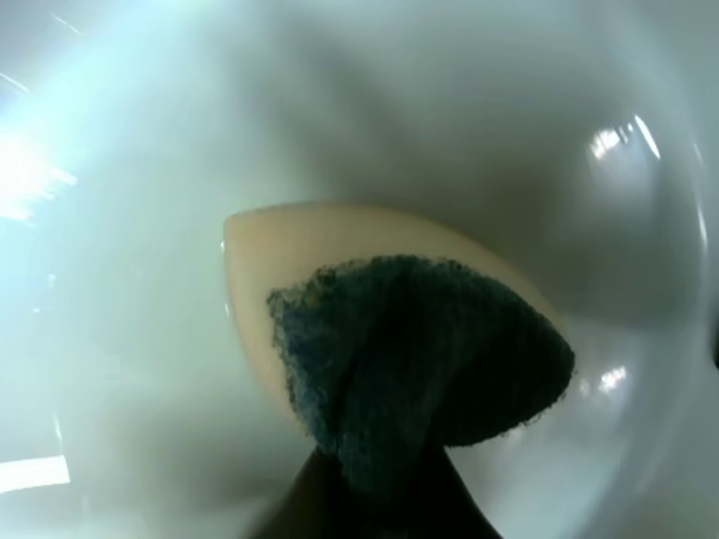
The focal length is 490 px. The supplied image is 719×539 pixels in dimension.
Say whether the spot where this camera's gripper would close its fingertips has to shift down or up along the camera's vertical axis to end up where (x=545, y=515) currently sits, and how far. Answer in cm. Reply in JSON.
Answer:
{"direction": "down", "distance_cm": 3.1}

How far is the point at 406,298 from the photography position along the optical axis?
78 mm

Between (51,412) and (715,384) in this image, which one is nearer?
(51,412)

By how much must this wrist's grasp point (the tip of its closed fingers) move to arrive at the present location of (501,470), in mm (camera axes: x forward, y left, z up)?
(21, -31, -15)

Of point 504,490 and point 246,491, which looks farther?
point 504,490

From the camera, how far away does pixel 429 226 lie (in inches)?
3.63

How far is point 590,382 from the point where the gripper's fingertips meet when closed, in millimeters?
57

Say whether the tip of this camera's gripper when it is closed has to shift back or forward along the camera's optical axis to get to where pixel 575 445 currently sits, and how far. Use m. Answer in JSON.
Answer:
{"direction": "forward", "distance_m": 0.025}

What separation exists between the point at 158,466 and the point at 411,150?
73 mm

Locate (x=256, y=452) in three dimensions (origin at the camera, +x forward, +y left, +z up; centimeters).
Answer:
(9.4, 2.0, -3.5)

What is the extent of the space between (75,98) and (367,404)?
0.200ft

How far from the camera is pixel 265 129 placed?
7.8 centimetres

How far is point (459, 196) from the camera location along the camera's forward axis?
93 mm

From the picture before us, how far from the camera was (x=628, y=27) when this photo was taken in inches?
3.55

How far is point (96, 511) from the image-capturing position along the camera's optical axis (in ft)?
0.284

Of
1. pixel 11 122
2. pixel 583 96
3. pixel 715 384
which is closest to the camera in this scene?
pixel 11 122

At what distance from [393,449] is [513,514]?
0.219ft

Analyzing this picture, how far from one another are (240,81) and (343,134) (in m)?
0.018

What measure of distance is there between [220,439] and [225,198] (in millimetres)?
44

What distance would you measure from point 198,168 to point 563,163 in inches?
2.74

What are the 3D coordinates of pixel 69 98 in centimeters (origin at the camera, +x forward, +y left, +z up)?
(6.9, 4.0, 2.4)

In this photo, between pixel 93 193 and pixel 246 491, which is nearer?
pixel 93 193

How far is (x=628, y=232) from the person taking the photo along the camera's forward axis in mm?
105

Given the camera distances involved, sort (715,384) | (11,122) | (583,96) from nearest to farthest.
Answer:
(11,122), (583,96), (715,384)

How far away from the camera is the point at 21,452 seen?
8.0cm

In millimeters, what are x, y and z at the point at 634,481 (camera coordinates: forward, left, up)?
(125, -73, -56)

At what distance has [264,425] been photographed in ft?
0.304
